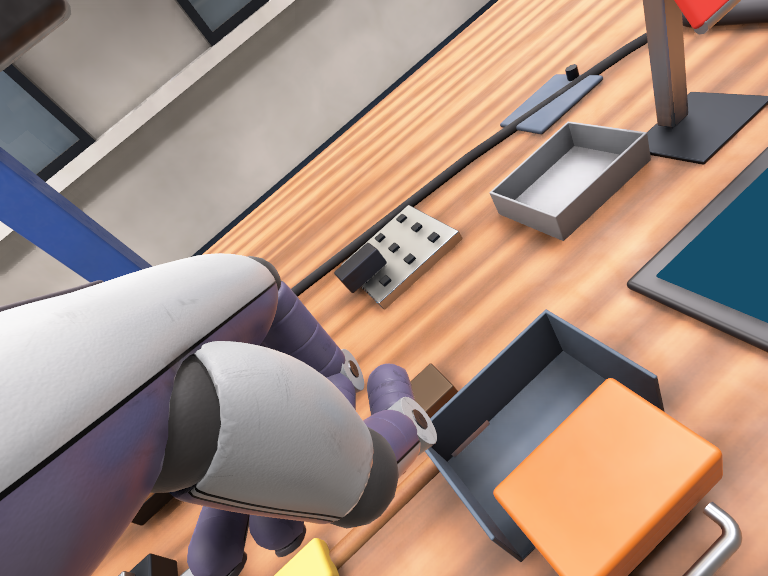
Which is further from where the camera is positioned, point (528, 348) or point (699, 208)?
point (699, 208)

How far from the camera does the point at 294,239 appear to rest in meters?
0.75

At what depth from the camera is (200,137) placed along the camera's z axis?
2.57m

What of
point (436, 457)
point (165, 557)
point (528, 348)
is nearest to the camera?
point (436, 457)

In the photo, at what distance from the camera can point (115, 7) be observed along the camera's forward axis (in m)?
2.16

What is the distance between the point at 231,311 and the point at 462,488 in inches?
10.13

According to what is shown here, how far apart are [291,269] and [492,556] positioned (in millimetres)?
502

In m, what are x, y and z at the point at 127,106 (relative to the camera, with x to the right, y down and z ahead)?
(-1.404, -0.994, 2.348)

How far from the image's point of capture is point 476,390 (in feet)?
1.08

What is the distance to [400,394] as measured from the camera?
153 mm

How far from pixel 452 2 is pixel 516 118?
2.89m

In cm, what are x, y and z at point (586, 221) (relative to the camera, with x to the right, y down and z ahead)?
(20.9, -6.8, 44.2)

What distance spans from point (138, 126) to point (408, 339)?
95.89 inches

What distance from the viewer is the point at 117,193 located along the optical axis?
249.6 centimetres

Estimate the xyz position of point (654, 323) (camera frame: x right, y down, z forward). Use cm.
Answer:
(21.4, 2.8, 34.0)

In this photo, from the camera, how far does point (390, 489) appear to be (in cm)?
10.6

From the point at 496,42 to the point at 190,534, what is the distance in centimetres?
94.6

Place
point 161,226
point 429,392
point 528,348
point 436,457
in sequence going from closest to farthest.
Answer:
point 436,457 < point 528,348 < point 429,392 < point 161,226

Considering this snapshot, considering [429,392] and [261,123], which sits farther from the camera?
[261,123]

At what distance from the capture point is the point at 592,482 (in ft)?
0.78

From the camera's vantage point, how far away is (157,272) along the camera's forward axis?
0.09 meters

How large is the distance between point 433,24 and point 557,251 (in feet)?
10.05

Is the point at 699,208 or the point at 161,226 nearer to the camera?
the point at 699,208
